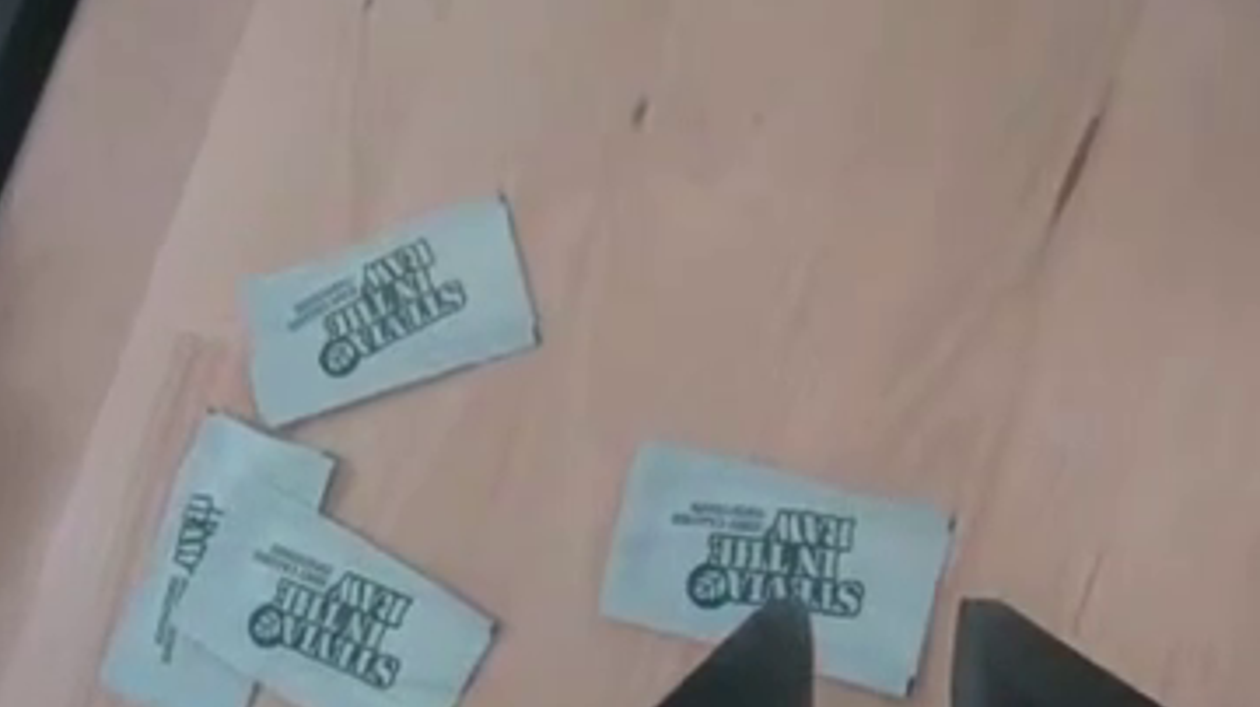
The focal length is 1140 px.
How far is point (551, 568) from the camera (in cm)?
22.4
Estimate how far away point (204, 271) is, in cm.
24.7
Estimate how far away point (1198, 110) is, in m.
0.217
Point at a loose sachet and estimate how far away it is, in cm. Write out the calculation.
Location: (775, 565)
Edge pixels: (613, 526), (932, 606)
Apparent size = sqrt((932 - 613)^2 + (606 - 526)^2) = 329 px
True size ≈ 6.3 cm
Distance = focal length * true size / apparent size = 1140 * 6.3 / 329 = 21.8 cm
